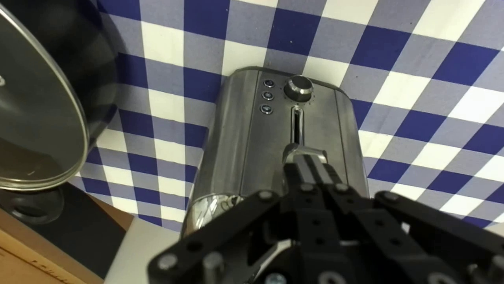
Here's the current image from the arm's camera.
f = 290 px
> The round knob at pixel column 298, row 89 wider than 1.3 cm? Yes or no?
yes
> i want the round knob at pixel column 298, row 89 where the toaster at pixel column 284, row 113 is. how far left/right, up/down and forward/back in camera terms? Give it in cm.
left: 1.4 cm, then down: 2.3 cm, then back: 0.8 cm
